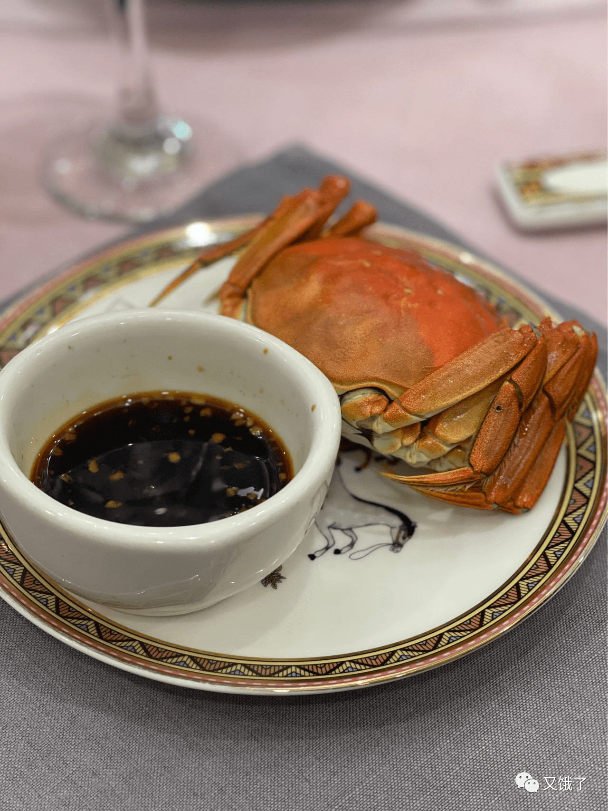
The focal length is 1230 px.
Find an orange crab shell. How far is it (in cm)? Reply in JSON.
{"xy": [368, 311], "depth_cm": 31.7}
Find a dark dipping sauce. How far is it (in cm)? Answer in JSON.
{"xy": [164, 460], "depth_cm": 29.9}
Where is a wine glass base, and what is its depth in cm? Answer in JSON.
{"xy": [123, 170], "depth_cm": 50.0}
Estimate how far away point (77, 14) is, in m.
0.574
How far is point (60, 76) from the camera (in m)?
0.551
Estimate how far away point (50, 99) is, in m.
0.536
